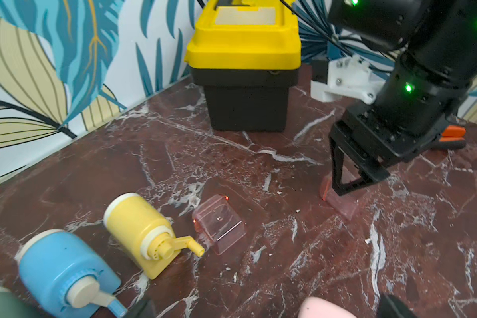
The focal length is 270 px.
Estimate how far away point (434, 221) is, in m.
0.383
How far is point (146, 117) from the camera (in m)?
0.545
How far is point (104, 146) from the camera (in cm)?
48.7
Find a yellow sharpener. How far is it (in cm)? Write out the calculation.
Position in the image: (140, 229)
Edge pixels: (119, 196), (173, 259)
Size in the image = √((173 - 119)² + (259 - 196)²) = 83 px
Actual size ≈ 9.0 cm
Distance from the camera = focal length · actual size / size in the image = 270 · 9.0 / 83 = 29.3 cm
